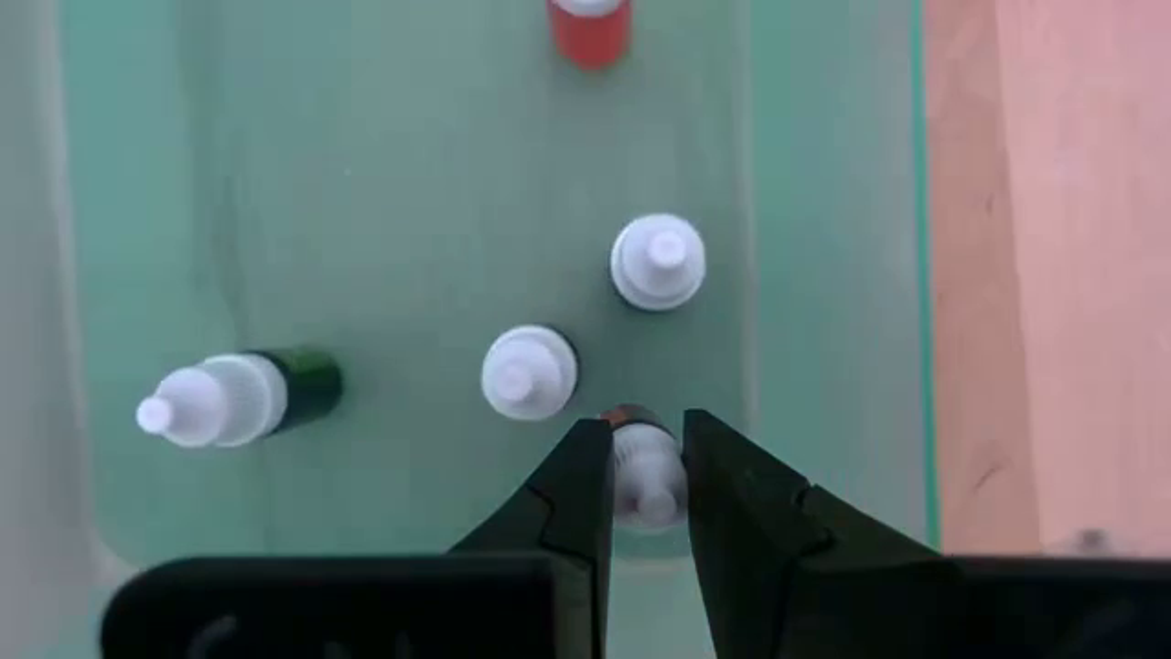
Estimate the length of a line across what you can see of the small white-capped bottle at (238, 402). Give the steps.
Real size ≈ 1.7 cm
Endpoints: (234, 355), (243, 444)
Size in pixels = √((243 − 234)² + (444 − 355)²) = 89 px
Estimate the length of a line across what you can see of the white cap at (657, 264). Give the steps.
Real size ≈ 1.8 cm
Endpoints: (657, 215), (657, 310)
Size in pixels = 310 − 215 = 95 px
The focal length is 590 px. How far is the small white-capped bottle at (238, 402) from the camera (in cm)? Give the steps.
Depth = focal length × real size ÷ size in pixels = 590 × 1.7 ÷ 89 = 11.3 cm
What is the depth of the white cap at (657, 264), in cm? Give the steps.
Depth = focal length × real size ÷ size in pixels = 590 × 1.8 ÷ 95 = 11.2 cm
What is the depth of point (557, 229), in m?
0.144
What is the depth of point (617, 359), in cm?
14.4
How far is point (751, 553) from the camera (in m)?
0.069
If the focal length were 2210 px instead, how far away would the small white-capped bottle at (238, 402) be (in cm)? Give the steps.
Depth = focal length × real size ÷ size in pixels = 2210 × 1.7 ÷ 89 = 42.2 cm
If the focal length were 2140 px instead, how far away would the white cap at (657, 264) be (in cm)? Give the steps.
Depth = focal length × real size ÷ size in pixels = 2140 × 1.8 ÷ 95 = 40.5 cm
